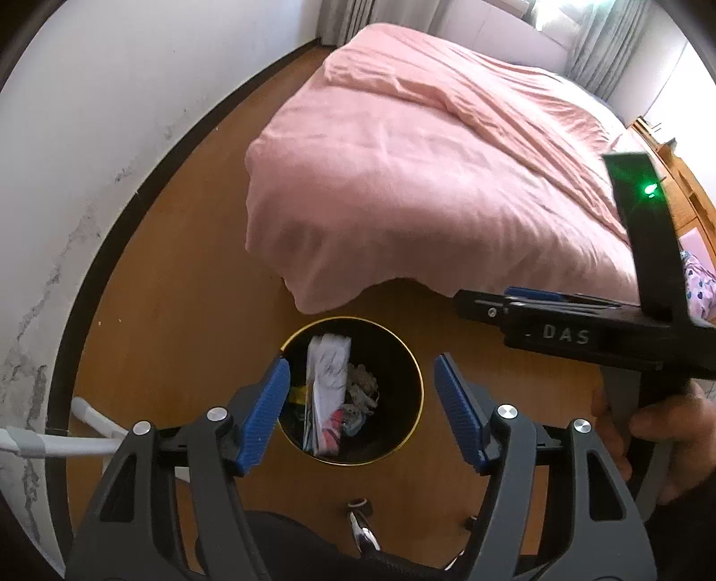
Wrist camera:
The distance from the camera to the spot at (522, 360) exceeds that to the spot at (448, 518) by 22.3 centimeters.
From where the picture was taken, the spot at (164, 178) is about 76.1 centimeters away.
Comparing the spot at (526, 426) and the pink cover at (425, 170), the smaller distance from the camera belongs to the spot at (526, 426).
The distance between the camera and the spot at (144, 306) comes out to 59.2 centimeters.
The camera is separated from the spot at (236, 247) by 73.1 centimeters.
Along the camera's viewing axis, the spot at (344, 98) is 45.9 centimeters out.
The spot at (344, 98) and the pink cover at (425, 170) are 25.8 centimeters apart.
